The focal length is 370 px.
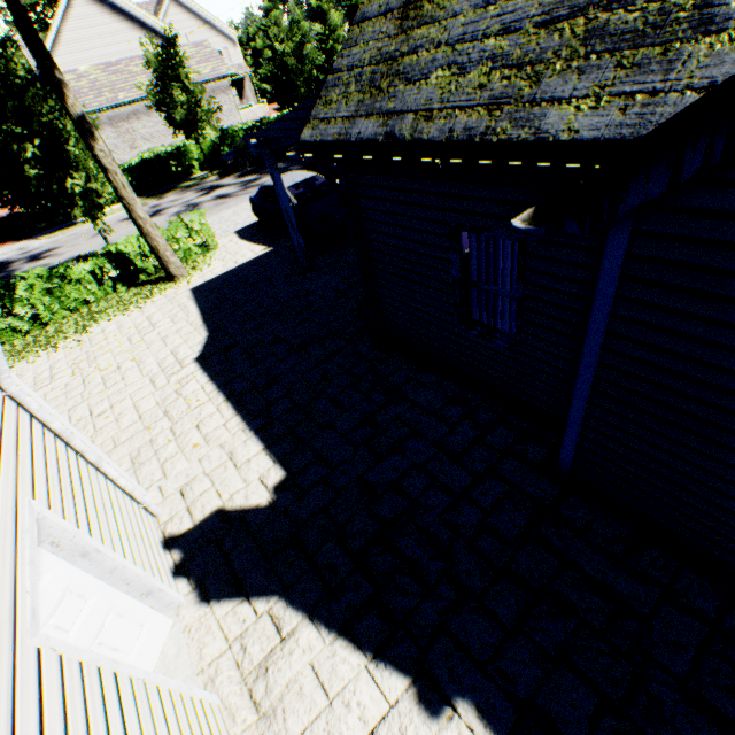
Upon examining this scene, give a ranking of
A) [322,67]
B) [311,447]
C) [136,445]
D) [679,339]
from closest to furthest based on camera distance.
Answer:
[679,339] < [311,447] < [136,445] < [322,67]

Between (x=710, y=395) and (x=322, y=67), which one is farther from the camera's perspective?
(x=322, y=67)

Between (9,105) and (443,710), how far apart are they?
1675 cm

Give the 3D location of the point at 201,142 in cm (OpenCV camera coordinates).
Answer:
(-1142, -1545, 2530)

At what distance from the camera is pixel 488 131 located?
3.25 m

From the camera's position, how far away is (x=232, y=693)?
352cm

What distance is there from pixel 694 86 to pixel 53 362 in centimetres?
1248

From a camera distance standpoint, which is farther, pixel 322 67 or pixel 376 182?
pixel 322 67

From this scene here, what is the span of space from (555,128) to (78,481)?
216 inches

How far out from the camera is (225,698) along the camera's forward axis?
3.50 meters

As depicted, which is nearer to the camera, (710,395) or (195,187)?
(710,395)

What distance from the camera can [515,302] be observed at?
4824mm

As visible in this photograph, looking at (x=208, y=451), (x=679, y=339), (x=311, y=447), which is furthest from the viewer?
(x=208, y=451)

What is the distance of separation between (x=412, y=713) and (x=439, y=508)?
187 cm

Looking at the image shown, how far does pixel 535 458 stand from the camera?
466 cm

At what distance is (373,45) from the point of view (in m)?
4.75

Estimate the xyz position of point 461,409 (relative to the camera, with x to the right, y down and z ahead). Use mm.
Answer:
(1403, 628, 5508)

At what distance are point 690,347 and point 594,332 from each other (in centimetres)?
63

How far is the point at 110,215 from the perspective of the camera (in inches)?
859

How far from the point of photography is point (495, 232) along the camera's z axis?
156 inches

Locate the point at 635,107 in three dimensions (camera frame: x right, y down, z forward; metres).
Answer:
(1.82, -1.77, 2.50)

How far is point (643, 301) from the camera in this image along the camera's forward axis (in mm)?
2639

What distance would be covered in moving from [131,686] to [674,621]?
4.40 metres
